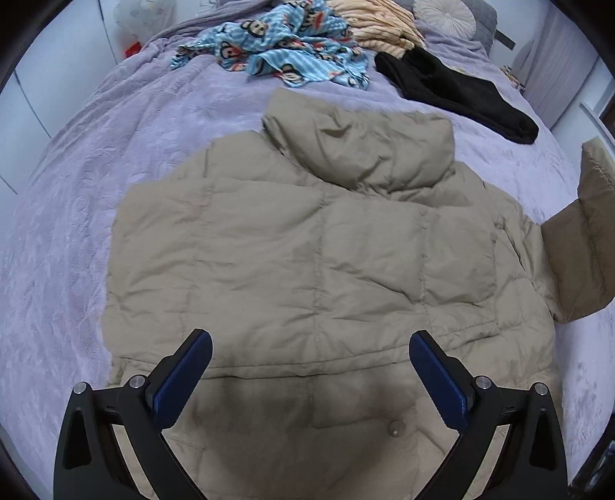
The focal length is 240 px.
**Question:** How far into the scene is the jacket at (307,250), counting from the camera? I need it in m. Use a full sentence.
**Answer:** The jacket at (307,250) appears at a camera distance of 0.187 meters.

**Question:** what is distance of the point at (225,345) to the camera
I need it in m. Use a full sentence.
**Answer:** The point at (225,345) appears at a camera distance of 0.155 meters.

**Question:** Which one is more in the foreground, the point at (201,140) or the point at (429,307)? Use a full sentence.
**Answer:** The point at (201,140) and the point at (429,307) differ in depth, and the closer of them is the point at (429,307).

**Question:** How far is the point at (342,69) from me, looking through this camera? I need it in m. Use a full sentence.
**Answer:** The depth at the point at (342,69) is 0.346 meters.

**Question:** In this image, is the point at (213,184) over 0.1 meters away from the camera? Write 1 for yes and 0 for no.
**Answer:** 1

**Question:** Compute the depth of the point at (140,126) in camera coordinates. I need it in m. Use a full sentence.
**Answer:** The z-distance from the camera to the point at (140,126) is 0.298 meters.

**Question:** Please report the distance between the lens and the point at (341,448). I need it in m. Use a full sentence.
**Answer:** The point at (341,448) lies at roughly 0.140 meters from the camera.

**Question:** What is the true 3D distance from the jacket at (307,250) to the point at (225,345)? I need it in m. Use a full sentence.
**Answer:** The straight-line distance between the jacket at (307,250) and the point at (225,345) is 0.095 meters.

